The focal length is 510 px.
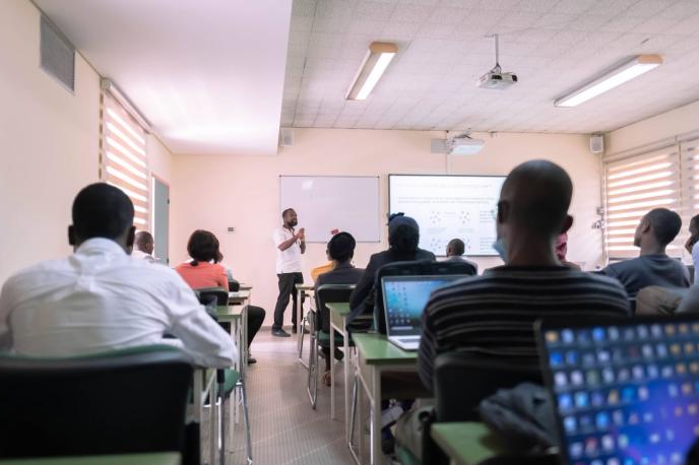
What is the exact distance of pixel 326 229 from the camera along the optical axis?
7379 millimetres

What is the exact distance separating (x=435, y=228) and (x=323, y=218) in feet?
5.44

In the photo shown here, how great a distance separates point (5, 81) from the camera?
2723mm

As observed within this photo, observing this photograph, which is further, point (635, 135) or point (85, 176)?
point (635, 135)

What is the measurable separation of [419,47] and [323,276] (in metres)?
2.23

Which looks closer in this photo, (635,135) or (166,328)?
(166,328)

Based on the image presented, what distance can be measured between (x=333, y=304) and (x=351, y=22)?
7.31 feet

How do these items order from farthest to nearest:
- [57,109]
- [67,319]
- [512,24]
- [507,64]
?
[507,64] → [512,24] → [57,109] → [67,319]

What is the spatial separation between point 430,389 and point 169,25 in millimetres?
2916

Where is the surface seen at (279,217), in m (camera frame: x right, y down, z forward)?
(-1.00, -0.21, 7.32)

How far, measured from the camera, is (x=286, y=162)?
7.34 meters

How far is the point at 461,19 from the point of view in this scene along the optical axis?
3.94m

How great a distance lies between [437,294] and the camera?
121 centimetres

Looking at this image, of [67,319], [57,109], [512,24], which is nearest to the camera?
[67,319]

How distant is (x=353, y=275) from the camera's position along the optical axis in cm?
374

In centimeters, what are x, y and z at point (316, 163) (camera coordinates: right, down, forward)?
(-48, -99, 736)

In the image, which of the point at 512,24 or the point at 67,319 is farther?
the point at 512,24

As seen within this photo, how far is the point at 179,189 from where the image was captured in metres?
7.25

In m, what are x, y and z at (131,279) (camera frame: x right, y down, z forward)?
(-0.57, 0.12, 1.33)

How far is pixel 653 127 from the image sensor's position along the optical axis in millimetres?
6902

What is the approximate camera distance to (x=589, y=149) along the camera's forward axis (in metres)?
7.95

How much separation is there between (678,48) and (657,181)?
2.73 meters

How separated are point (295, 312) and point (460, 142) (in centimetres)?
320
